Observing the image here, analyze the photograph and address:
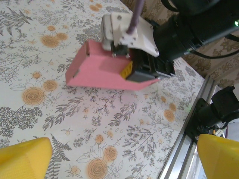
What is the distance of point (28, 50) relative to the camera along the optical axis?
1.148ft

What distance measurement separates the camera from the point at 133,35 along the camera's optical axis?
18.1 centimetres

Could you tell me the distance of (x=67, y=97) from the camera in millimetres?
328

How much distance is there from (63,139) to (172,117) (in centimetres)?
31.3

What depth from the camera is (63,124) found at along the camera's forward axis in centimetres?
29.3

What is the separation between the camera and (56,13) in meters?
0.464

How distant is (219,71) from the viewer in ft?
2.184

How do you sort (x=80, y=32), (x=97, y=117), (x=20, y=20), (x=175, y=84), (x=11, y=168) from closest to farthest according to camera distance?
(x=11, y=168) → (x=97, y=117) → (x=20, y=20) → (x=80, y=32) → (x=175, y=84)

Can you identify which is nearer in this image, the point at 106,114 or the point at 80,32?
the point at 106,114

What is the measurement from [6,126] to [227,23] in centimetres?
35.9

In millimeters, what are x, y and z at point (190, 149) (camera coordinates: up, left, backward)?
(-167, -196, -404)

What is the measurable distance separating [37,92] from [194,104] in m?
0.497

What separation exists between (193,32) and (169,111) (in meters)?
0.308

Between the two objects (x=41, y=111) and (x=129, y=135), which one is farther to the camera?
(x=129, y=135)

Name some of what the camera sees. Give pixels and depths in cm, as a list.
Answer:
- table [45, 111]: 29.1 cm
- paper box [99, 68]: 25.3 cm

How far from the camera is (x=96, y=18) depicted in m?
0.549

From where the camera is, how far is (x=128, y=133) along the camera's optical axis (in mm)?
346

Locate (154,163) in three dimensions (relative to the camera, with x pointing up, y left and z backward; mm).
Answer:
(-172, -79, -334)
